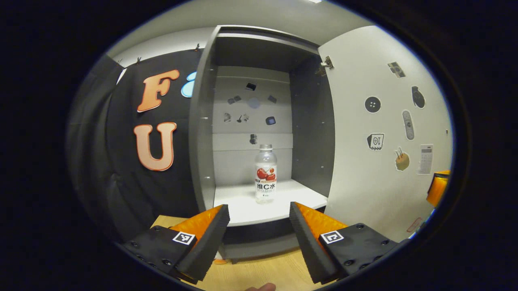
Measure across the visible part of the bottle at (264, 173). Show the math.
Actual span ≈ 6.1 cm
Endpoints: (255, 173), (277, 173)
Apparent span = 277 - 255 = 22 px
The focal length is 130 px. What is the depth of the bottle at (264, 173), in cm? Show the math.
Distance = focal length * actual span / apparent span = 130 * 6.1 / 22 = 36.0 cm
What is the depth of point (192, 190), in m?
0.643
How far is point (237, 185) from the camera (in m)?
0.506
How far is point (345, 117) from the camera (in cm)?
28.2
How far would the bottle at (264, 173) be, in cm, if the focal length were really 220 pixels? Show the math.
Distance = focal length * actual span / apparent span = 220 * 6.1 / 22 = 61.0 cm
